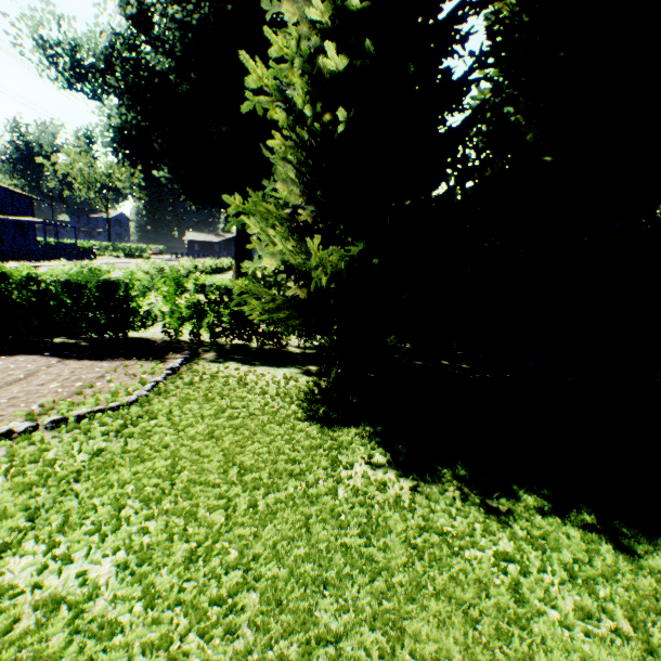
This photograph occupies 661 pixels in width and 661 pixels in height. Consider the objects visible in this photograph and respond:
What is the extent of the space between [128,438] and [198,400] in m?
1.27

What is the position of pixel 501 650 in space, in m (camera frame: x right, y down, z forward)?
(1.15, 2.15, 2.33)

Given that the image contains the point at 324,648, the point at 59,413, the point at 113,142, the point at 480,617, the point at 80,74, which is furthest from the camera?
the point at 113,142

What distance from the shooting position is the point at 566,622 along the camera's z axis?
98.5 inches

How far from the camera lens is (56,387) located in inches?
241

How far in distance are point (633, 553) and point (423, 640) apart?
2316 mm

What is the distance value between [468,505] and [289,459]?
2.09 metres

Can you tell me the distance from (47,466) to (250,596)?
289 centimetres

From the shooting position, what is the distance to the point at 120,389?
6.18 metres

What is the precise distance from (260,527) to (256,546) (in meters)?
0.22

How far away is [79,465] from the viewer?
3.94m

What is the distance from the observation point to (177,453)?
4282 mm

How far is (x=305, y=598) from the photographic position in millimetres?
2583

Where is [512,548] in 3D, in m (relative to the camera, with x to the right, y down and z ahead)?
(1.66, 2.00, 3.16)

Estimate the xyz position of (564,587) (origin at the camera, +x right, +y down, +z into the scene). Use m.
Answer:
(1.93, 2.13, 2.85)

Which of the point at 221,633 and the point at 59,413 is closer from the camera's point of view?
the point at 221,633

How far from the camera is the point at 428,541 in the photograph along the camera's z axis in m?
3.16

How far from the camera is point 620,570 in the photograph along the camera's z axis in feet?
9.87

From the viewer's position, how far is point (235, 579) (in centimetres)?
276

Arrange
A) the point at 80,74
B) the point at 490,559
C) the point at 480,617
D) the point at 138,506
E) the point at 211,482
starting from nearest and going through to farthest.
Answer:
the point at 480,617
the point at 490,559
the point at 138,506
the point at 211,482
the point at 80,74

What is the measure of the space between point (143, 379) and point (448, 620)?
19.6 ft

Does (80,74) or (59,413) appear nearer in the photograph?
(59,413)

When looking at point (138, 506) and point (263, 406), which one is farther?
point (263, 406)
